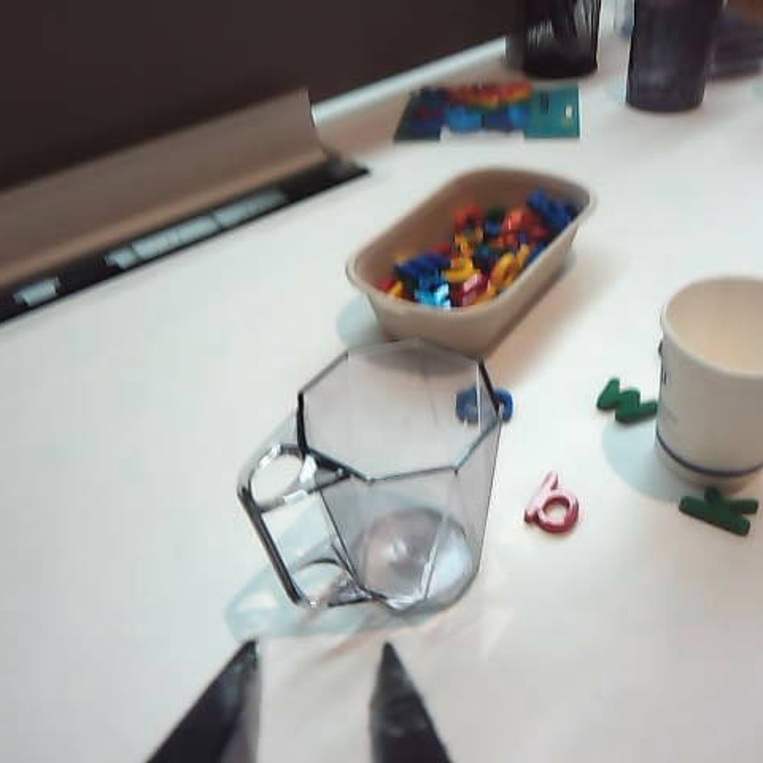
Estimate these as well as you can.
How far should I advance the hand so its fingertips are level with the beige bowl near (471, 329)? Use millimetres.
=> 324 millimetres
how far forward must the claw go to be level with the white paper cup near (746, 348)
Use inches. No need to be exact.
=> 10 inches
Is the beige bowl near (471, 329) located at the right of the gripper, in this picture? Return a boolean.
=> True
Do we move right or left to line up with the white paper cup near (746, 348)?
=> Right
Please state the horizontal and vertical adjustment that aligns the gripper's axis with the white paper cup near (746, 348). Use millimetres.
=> 185 millimetres to the right, 80 millimetres down
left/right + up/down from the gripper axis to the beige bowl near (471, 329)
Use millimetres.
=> 56 millimetres to the right, 99 millimetres down
